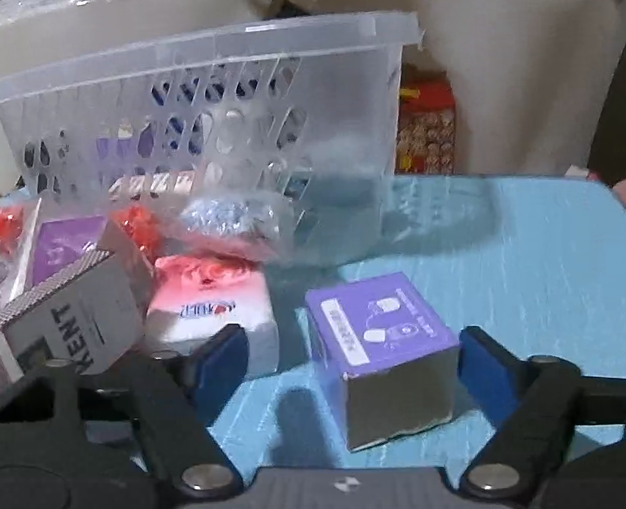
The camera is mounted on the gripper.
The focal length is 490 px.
If you measured straight from pixel x=625, y=93 to pixel x=620, y=150 with a ruler, what would you get, in millimetres? Tell me briefly. Looks like 140 millimetres.
How much distance separates the camera from pixel x=564, y=165, in millimetres? Answer in a sentence. I'd say 1108 millimetres.
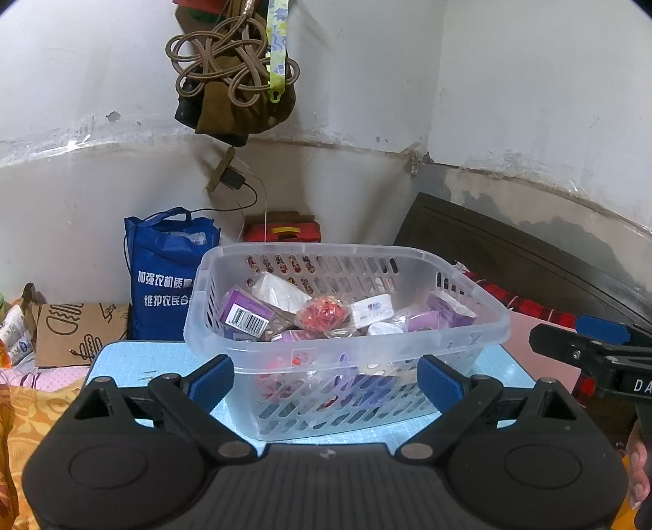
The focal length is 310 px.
If you measured straight from pixel x=328, y=343 to pixel x=410, y=235 with a ruler, what would you get, in millimetres? Tell me briefly. Looks like 1150 millimetres.
How much distance separates the camera from pixel x=533, y=90, in millimetres? Answer in a sentence. I'd say 802 millimetres.
